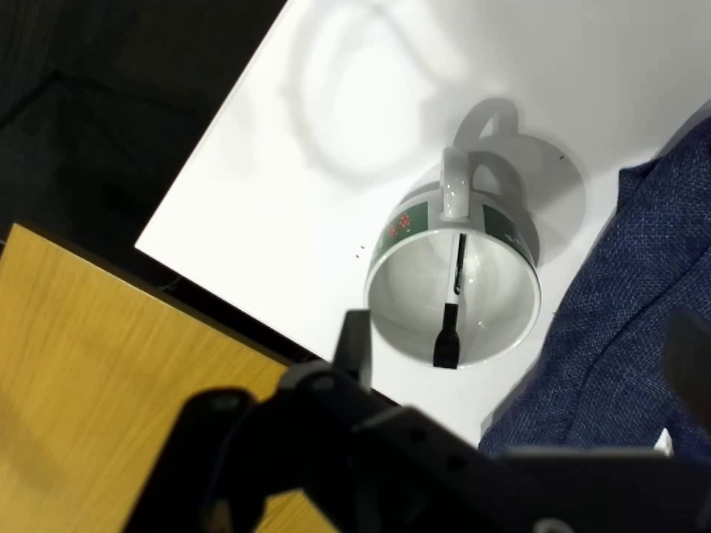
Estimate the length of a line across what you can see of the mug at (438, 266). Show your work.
Physical size ≈ 13.3 cm
Opposite edges: (398, 207), (498, 354)
Size in the image = √((498 − 398)² + (354 − 207)²) = 178 px
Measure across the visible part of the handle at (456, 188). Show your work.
Physical size ≈ 4.8 cm
Opposite edges: (456, 147), (456, 219)
Size in the image = 219 − 147 = 72 px
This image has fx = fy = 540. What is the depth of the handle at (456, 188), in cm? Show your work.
Distance from the camera = focal length × physical size ÷ size in the image = 540 × 4.8 ÷ 72 = 36.0 cm
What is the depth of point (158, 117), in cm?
115.6
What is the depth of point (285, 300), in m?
0.48
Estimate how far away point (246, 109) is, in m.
0.38
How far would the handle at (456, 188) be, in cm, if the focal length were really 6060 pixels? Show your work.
Distance from the camera = focal length × physical size ÷ size in the image = 6060 × 4.8 ÷ 72 = 404.0 cm
